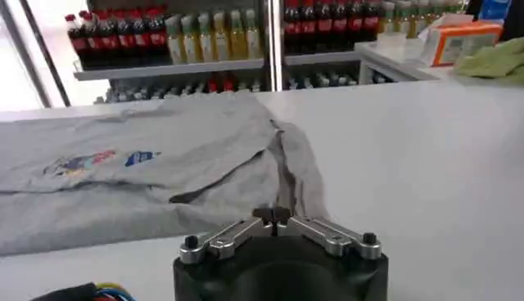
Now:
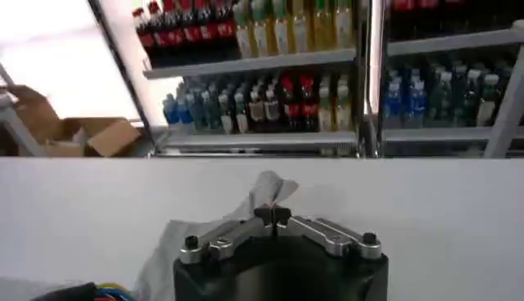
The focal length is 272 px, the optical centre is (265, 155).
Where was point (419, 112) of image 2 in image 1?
hidden
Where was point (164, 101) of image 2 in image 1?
[94, 103]
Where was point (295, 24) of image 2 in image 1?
[217, 37]
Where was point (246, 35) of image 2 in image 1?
[177, 44]
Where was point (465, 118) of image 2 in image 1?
hidden
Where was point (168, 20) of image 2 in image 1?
[102, 26]
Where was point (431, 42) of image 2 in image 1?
[313, 56]
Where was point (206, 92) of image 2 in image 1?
[139, 93]
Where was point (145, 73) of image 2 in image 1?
[75, 74]
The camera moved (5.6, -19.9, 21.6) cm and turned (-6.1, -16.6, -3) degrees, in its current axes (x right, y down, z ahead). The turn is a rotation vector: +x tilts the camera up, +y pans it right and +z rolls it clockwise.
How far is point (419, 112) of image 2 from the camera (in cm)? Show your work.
Match in image 1: hidden, so can't triangulate
Depth: about 98.8 cm
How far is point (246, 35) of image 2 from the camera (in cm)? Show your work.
Match in image 1: (177, 44)
Lens distortion: small
Corrected for the turn = (177, 44) rotated by (6.1, 16.6, 3) degrees = (263, 12)
Shift in y = 12 - 35 = -23 px
Pixels from centre = 12 - 155 = -143 px
Depth = (focal length * move down - pixels from centre * move ahead) / shift = (272 * (-19.9) - (-143) * 21.6) / (-23) = (-5412.8 - (-3088.8)) / (-23) = -2324 / (-23) = 101.0 cm
